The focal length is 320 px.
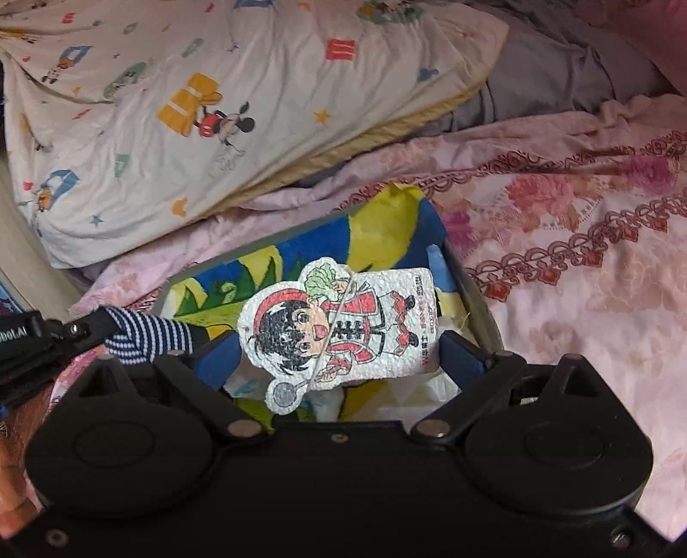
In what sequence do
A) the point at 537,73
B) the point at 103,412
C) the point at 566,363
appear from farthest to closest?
1. the point at 537,73
2. the point at 566,363
3. the point at 103,412

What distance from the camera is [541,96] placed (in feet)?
1.07

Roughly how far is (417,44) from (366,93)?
11.3 cm

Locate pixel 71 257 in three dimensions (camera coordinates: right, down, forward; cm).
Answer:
(-45.3, -2.1, 38.0)

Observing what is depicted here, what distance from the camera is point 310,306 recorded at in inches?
5.08

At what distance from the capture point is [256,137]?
14.01 inches

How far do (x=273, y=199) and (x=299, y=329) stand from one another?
0.28m

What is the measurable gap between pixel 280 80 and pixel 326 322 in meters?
0.35

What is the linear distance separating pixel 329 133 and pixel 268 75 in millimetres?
127

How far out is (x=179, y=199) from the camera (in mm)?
374

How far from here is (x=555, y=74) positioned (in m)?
0.32

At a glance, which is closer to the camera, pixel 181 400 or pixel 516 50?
pixel 181 400

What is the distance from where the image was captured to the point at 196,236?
1.286 feet

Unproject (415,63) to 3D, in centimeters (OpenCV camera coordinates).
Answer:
(8.5, -25.7, 33.4)

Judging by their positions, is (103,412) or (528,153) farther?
(528,153)

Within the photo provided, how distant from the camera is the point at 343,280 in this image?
134mm

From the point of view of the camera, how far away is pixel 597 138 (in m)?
0.32

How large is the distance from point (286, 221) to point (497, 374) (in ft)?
1.12

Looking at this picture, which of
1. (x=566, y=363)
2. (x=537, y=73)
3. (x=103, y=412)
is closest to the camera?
(x=103, y=412)

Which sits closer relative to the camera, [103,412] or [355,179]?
[103,412]

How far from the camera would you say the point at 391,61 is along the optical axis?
33.9 centimetres

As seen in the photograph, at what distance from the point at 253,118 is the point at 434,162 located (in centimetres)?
23.0

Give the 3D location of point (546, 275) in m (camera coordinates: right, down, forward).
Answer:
(0.168, 0.005, 0.235)
